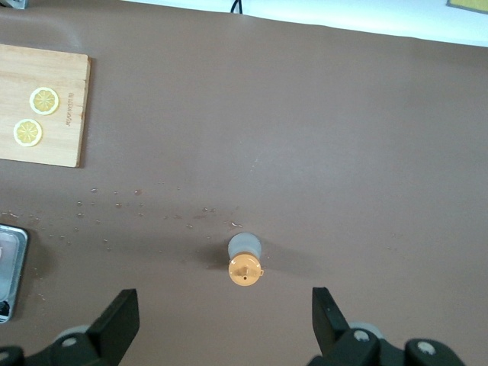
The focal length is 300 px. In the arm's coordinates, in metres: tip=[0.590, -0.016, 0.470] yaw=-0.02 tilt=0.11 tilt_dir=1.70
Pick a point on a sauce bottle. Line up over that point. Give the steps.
Sauce bottle: pixel (245, 258)
Where the gripper would land: (242, 211)
Offset right in the picture ~ 0.007 m
Offset up in the picture ~ -0.063 m
Picture right, in the arm's axes = (cos(yaw), sin(yaw)) = (cos(-0.02), sin(-0.02)) = (1.000, -0.020)
Picture up, in the arm's axes = (-sin(yaw), cos(yaw)) = (0.020, 1.000)
Move = offset right * picture right + offset up * picture up = 0.007 * (1.000, -0.020) + (-0.063) * (0.020, 1.000) = (0.006, -0.063) m
New position = tip + move = (0.590, -0.016) + (0.006, -0.063) = (0.596, -0.079) m
Length of the move = sqrt(0.006**2 + (-0.063)**2) = 0.063 m
Already lined up (within 0.02 m)? 0.063 >= 0.02, so no
